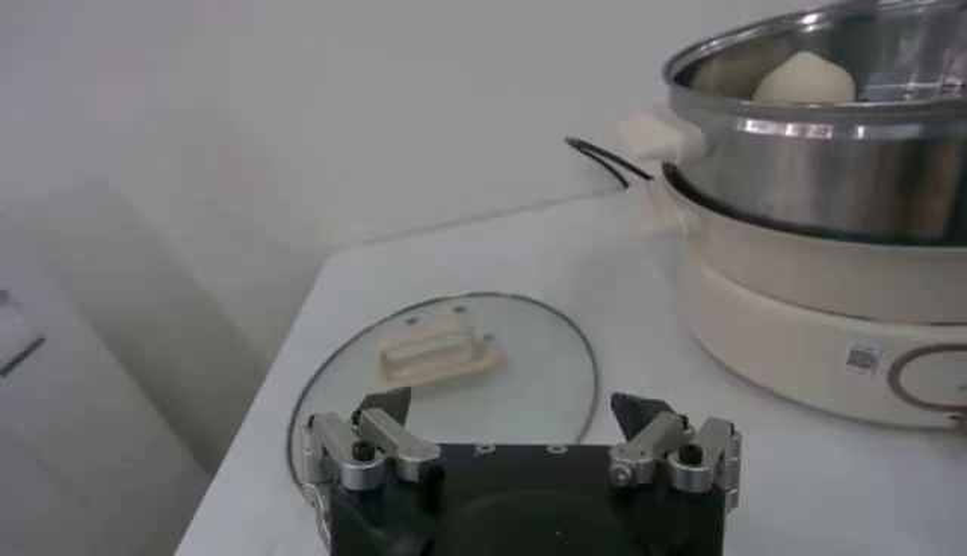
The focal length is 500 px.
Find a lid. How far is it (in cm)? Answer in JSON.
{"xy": [491, 355], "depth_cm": 43.4}
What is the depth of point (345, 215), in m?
0.72
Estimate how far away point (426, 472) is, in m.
0.15
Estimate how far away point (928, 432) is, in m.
0.32
